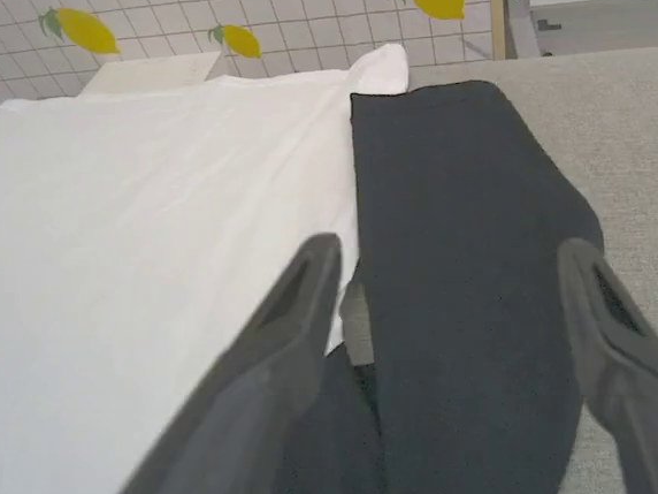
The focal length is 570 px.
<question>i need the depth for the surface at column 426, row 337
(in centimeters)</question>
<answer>roughly 23.7cm</answer>
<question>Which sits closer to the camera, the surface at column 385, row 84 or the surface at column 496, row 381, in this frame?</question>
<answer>the surface at column 496, row 381</answer>
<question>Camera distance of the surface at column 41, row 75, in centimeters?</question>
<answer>roughly 109.1cm</answer>
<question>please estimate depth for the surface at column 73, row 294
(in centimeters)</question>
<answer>roughly 31.8cm</answer>
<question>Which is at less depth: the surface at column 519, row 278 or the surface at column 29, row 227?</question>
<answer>the surface at column 519, row 278</answer>
